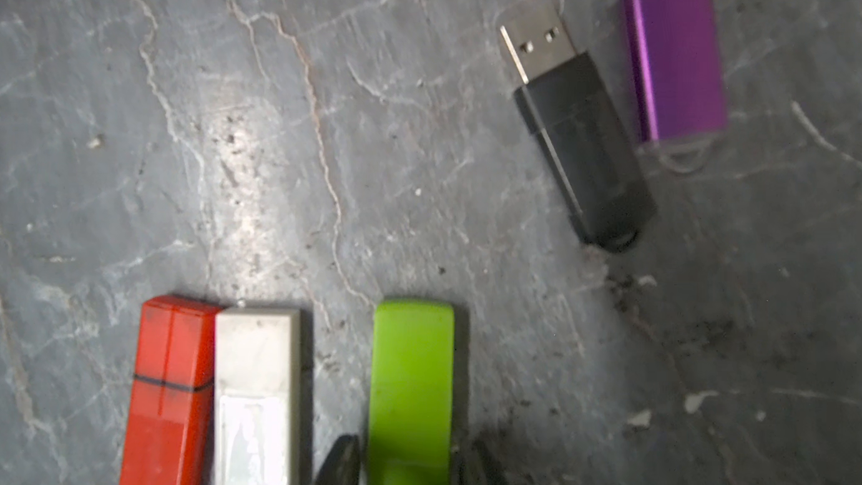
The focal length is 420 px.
If a strip of tape covers one side edge of the picture far enough to hide the green drive at 411,361 but not the black drive at 584,147, which edge is it on: left or right? -> Left.
Counting pixel rows from the top of the image, which of the black drive at 584,147 or the green drive at 411,361 has the higher row index? -> The green drive.
Which is horizontally closer to the left edge of the image, the green drive at 411,361 or the black drive at 584,147? -> The green drive.
If someone viewed this photo upside down, would the black drive at 584,147 look higher than the green drive at 411,361 to them? -> No.
